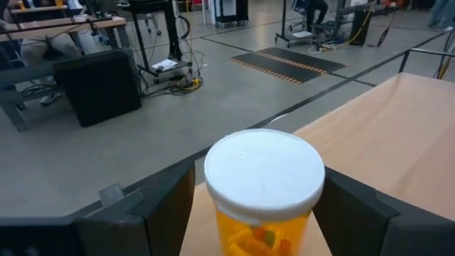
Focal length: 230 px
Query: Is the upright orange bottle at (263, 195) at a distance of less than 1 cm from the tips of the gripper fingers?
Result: no
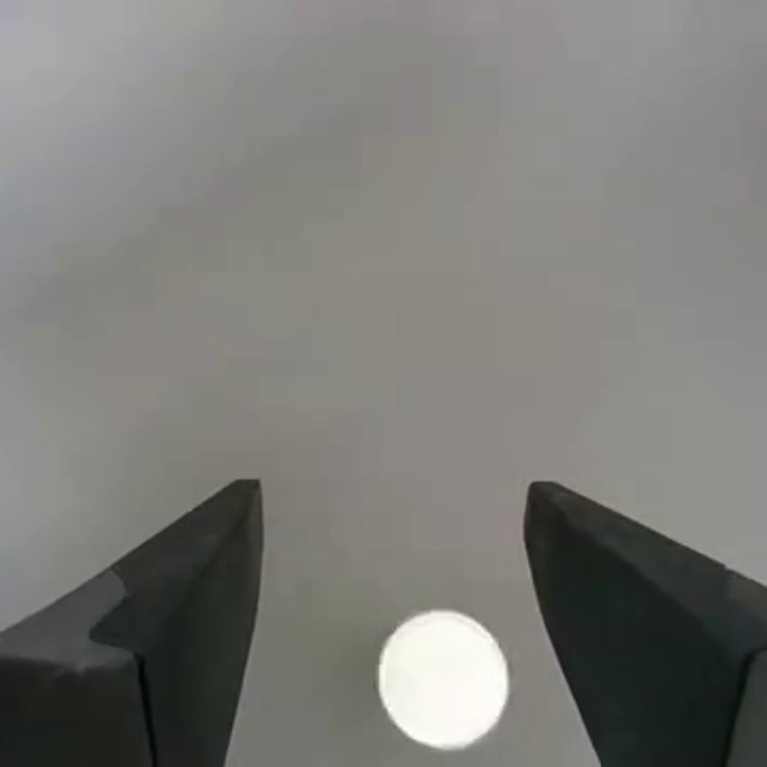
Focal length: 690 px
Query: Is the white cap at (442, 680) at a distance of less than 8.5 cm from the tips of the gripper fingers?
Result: yes
